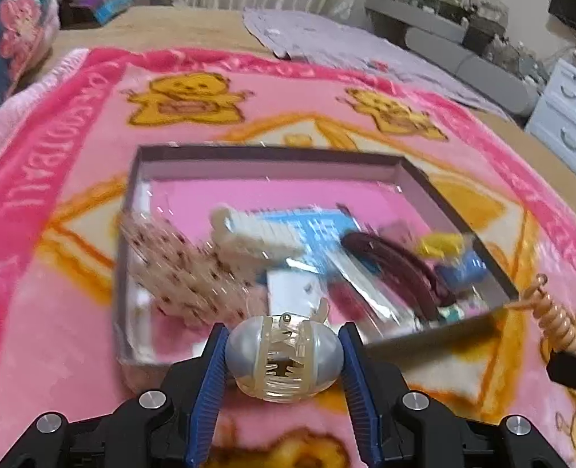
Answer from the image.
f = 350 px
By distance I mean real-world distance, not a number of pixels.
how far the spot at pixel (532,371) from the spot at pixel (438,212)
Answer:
approximately 19 centimetres
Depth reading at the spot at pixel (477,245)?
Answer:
approximately 31 centimetres
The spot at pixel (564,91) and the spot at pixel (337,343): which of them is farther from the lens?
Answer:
the spot at pixel (564,91)
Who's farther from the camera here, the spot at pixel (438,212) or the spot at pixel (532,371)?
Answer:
the spot at pixel (438,212)
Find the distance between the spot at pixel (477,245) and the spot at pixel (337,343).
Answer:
approximately 26 centimetres
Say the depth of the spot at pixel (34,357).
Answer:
approximately 17 centimetres
